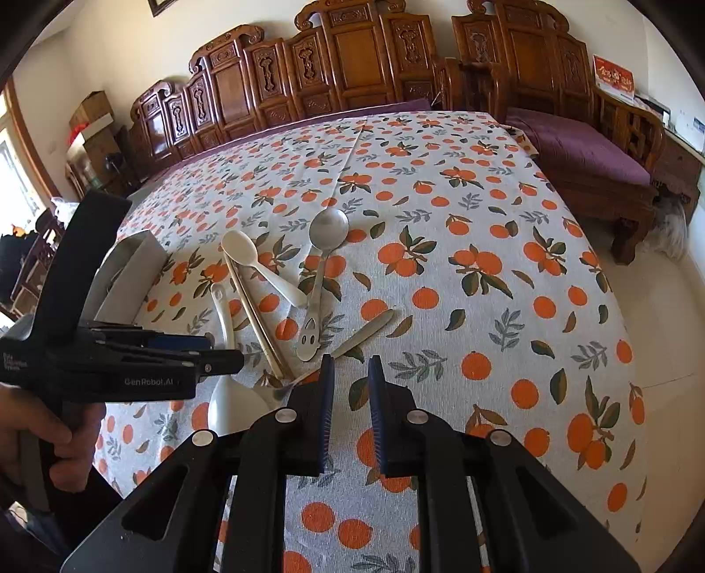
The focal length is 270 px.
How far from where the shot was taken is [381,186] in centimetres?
32.3

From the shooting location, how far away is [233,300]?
253mm

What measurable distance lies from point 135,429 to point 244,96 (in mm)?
1535

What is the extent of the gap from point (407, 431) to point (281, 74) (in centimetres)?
149.6

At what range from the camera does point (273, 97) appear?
41.69 inches

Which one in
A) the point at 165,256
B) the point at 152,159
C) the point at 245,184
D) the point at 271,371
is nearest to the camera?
the point at 271,371

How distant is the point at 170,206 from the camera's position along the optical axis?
0.500 m

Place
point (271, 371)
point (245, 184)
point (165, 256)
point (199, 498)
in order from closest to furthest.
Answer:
point (199, 498), point (271, 371), point (165, 256), point (245, 184)

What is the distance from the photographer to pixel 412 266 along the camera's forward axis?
0.754 ft

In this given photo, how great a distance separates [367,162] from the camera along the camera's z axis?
0.376 metres

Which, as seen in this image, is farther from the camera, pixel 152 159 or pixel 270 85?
pixel 152 159

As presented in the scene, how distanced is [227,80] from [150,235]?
4.439 ft

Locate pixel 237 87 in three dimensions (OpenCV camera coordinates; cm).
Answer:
(-61.0, -112.7, 103.5)

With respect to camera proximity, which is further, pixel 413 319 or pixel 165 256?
pixel 165 256

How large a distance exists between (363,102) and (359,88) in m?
0.073

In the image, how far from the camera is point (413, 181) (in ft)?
1.040

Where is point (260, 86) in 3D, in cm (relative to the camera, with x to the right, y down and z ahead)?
(-46.6, -108.5, 102.3)

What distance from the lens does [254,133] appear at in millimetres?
1185

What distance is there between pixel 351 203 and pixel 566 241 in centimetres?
24.9

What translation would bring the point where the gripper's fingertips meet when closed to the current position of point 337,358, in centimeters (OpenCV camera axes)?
(-1.1, 0.7, 6.3)

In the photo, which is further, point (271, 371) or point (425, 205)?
point (425, 205)

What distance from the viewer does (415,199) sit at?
0.955 feet

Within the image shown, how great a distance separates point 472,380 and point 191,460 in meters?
0.162

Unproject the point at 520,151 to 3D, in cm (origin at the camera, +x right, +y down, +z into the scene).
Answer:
(27.9, -24.1, 33.5)

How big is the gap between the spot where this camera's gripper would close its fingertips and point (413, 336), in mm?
75

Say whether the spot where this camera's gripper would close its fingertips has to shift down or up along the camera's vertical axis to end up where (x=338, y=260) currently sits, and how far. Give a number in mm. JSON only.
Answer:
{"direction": "up", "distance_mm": 71}

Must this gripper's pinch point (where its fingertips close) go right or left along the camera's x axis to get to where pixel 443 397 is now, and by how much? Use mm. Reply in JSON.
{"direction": "right", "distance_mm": 58}
